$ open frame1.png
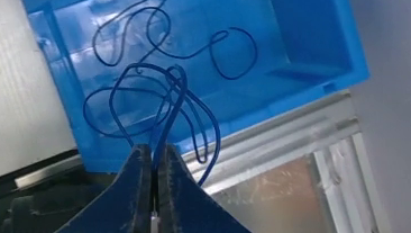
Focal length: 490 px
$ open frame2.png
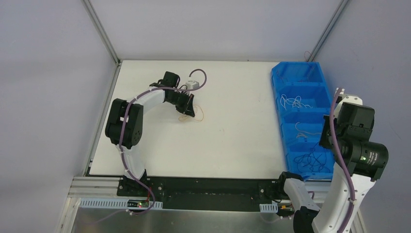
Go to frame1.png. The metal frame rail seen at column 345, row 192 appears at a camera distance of 547 mm.
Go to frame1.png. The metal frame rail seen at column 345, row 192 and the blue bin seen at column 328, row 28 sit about 213 mm from each other.
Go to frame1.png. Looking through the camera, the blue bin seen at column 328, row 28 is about 408 mm away.
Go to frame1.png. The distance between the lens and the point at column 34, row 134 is 440 mm.
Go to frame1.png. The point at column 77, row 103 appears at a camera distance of 395 mm.
